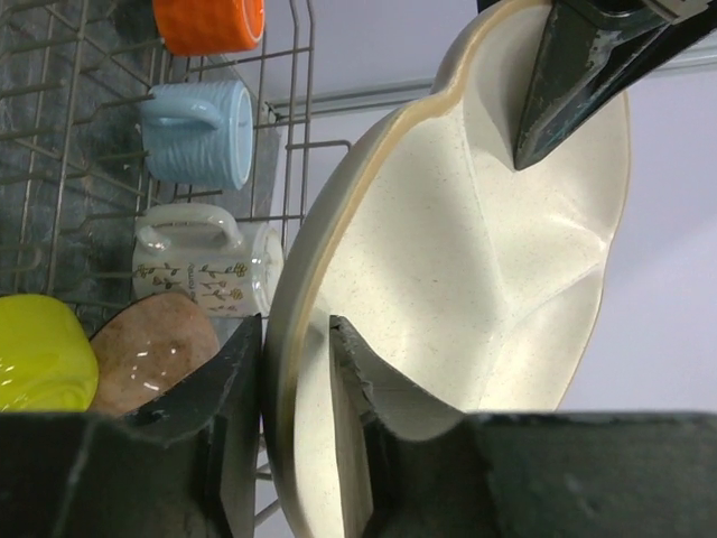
[request] If the white patterned mug near (205,257) were slid sideways to the nearer side edge of the photo, which edge would it reach, left or right?
[reply] left
[request] Pushing it toward the image centre, which direction does the white patterned mug near (205,257) go: right or left?
[reply] right
